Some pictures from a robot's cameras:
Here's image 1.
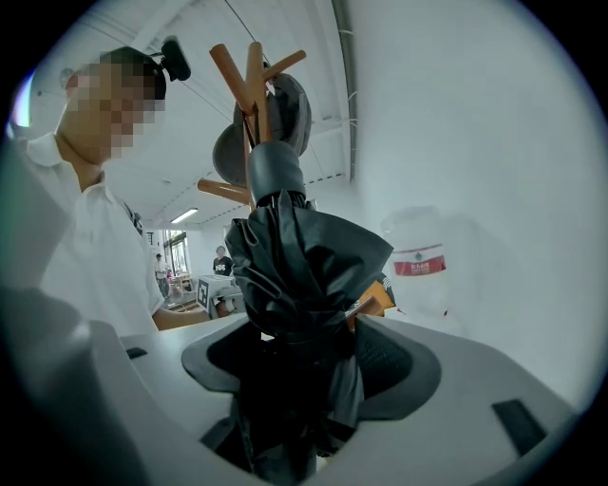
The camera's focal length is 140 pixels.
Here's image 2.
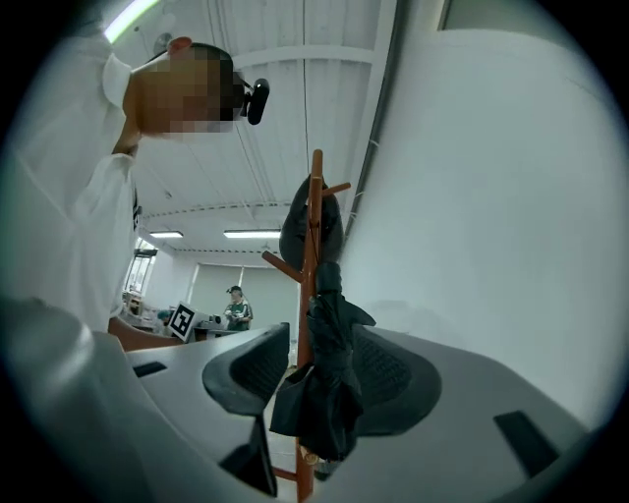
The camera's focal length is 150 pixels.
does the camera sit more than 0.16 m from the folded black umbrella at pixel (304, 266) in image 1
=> No
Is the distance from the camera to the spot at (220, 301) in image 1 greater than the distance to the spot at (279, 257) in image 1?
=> Yes
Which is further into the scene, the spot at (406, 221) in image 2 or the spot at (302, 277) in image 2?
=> The spot at (406, 221) in image 2
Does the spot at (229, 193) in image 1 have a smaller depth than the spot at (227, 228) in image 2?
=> Yes
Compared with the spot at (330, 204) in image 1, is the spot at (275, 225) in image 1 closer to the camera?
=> Yes
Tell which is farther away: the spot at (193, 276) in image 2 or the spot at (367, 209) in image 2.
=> The spot at (193, 276) in image 2
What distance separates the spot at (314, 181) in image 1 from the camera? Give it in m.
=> 3.676 m
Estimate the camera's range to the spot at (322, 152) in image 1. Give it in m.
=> 2.411 m
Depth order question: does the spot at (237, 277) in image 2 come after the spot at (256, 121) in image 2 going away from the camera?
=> Yes
